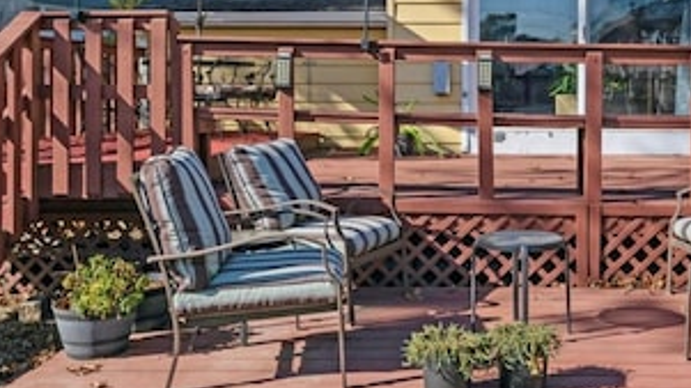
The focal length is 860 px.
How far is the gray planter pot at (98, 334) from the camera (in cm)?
388.7
